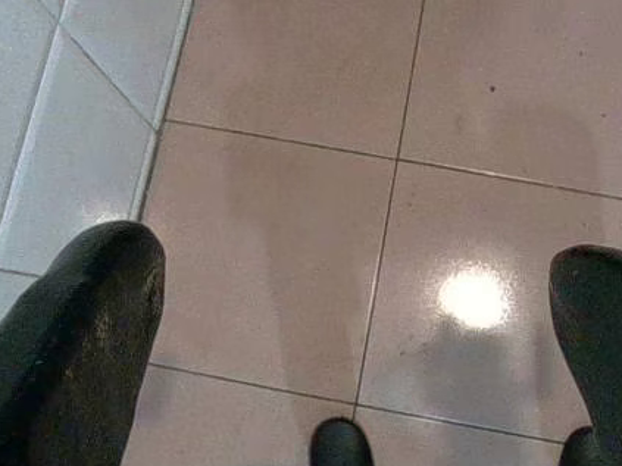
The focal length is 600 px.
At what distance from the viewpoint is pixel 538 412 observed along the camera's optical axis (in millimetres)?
641

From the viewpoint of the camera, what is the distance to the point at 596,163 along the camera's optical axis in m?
0.682

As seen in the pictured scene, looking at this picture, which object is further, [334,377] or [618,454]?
[334,377]

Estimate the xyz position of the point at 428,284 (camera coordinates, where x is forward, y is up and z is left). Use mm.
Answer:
(669, -57, -131)

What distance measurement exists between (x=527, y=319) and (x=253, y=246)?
0.316 metres

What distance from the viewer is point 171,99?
2.340ft

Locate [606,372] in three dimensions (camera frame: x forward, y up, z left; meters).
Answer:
(0.087, -0.020, -0.043)

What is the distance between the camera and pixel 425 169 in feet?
2.268

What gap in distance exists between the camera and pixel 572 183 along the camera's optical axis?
26.76 inches

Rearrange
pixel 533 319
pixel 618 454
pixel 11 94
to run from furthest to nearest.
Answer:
1. pixel 533 319
2. pixel 11 94
3. pixel 618 454

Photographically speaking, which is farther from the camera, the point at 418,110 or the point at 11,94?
the point at 418,110

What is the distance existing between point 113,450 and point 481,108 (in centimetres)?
68.1

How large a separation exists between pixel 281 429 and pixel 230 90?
397 millimetres

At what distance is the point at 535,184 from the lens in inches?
26.83

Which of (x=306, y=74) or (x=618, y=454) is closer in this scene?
(x=618, y=454)

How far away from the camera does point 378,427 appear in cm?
65.2

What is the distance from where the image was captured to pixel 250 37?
2.392 ft

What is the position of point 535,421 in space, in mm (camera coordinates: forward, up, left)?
(640, -202, -241)

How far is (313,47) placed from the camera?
2.370ft

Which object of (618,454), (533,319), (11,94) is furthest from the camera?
(533,319)

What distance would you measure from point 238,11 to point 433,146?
0.958ft

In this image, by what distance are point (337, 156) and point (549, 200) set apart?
24.8 cm
